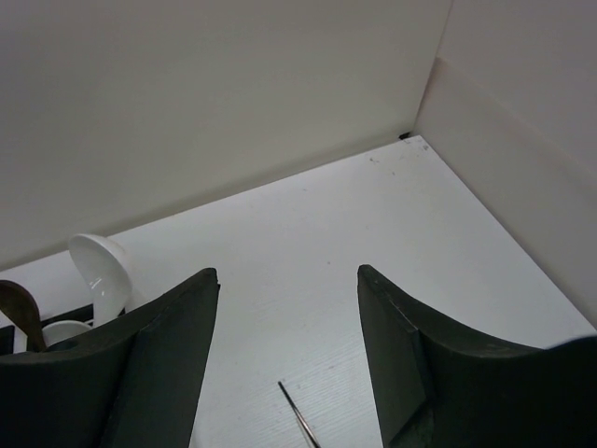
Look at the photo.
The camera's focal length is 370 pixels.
Next: depth of the spot at pixel x=170, y=209 minus depth of the spot at pixel x=480, y=329. A rough figure will do.
Roughly 11cm farther from the camera.

Looking at this photo, would you say the spot at pixel x=76, y=126 is nearer to the camera than the spot at pixel x=426, y=200? Answer yes or no.
Yes

Which one is more distant from the lens: the spot at pixel x=507, y=181 or the spot at pixel x=35, y=93?
The spot at pixel x=507, y=181 is deeper.

I need to know if the spot at pixel x=329, y=379 is closer than 89cm to the camera. Answer yes or no.
Yes

What's the spatial distance between the spot at pixel x=426, y=200 and the spot at pixel x=329, y=379? A rough figure will do.
Close to 31cm.

If you measured straight from the spot at pixel x=76, y=126 to the spot at pixel x=507, y=181 with a ruler, what would you get? A rough figure will do.
~56cm

